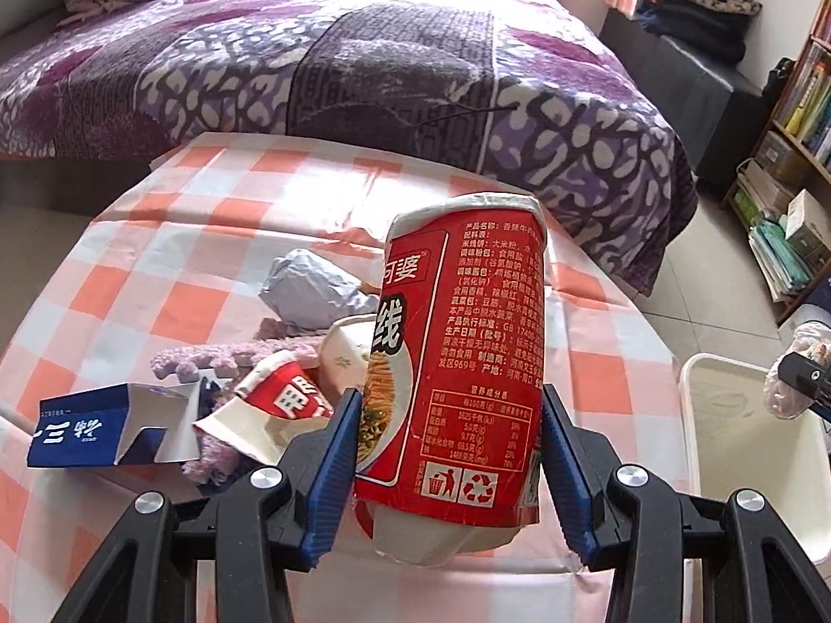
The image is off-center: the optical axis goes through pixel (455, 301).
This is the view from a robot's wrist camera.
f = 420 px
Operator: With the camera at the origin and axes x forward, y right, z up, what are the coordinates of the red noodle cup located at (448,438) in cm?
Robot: (9.2, 0.0, -3.3)
